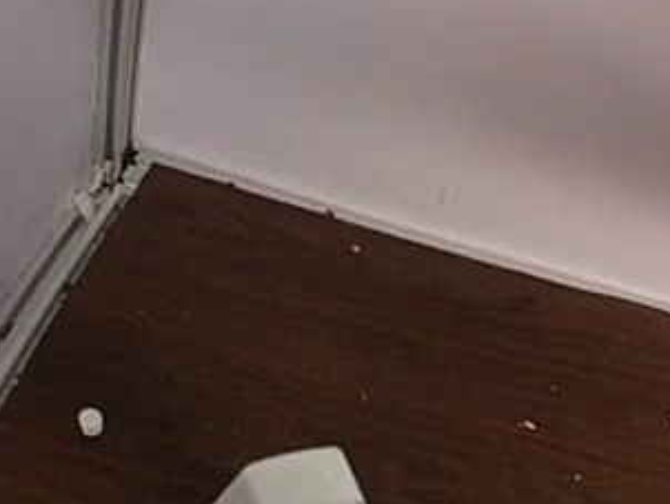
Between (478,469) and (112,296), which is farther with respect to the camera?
(112,296)

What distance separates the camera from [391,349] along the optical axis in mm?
576

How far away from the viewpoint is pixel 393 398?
54.2cm

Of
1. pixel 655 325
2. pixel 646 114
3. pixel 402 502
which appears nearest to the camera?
pixel 402 502

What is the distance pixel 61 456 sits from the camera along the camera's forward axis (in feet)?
1.47

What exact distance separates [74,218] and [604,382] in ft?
1.56

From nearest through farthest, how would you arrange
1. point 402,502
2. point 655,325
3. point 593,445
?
1. point 402,502
2. point 593,445
3. point 655,325

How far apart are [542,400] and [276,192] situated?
1.000 ft

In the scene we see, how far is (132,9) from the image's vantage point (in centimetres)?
60.7

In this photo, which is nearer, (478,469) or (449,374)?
(478,469)

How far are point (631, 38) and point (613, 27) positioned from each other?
1.8 cm

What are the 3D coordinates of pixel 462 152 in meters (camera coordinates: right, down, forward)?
(0.112, -0.088, 0.645)

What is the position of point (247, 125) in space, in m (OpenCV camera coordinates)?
(-0.081, -0.114, 0.673)

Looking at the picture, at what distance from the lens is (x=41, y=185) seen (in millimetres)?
579

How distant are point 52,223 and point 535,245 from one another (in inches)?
17.39

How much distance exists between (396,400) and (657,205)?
1.010 ft

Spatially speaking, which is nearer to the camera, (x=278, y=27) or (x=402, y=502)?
(x=402, y=502)

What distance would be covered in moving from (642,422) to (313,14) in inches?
17.01

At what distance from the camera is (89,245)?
0.59 meters

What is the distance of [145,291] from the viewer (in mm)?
567

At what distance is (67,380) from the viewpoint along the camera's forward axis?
0.49 meters

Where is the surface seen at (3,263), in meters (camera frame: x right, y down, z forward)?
(-0.257, 0.012, 0.542)

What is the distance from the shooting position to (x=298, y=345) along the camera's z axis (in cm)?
56.1
